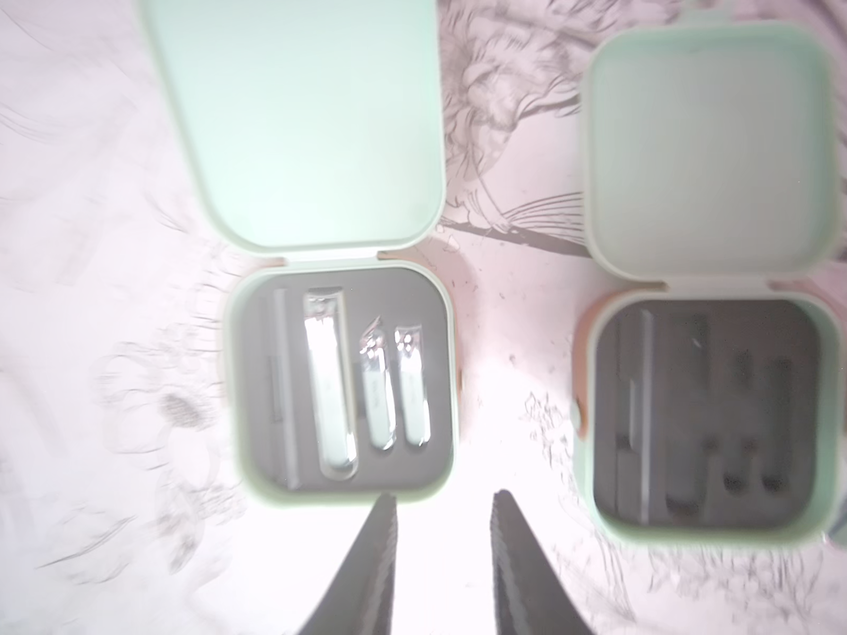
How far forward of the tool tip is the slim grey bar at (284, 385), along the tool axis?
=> 74 millimetres
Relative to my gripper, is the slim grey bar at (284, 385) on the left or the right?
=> left
